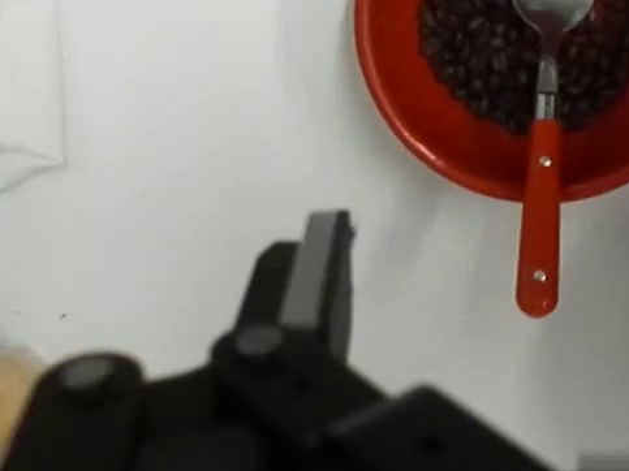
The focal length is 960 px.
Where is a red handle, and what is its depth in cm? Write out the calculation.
Position in the image: (539, 208)
Endpoints: (536, 316), (542, 120)
Size in pixels = sqrt((542 - 536)**2 + (316 - 120)**2) = 196 px
Real size ~ 8.5 cm
Depth = focal length * real size / size in pixels = 960 * 8.5 / 196 = 41.6 cm
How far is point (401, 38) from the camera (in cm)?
45.0
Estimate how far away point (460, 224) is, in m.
0.49
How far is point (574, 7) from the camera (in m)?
0.45
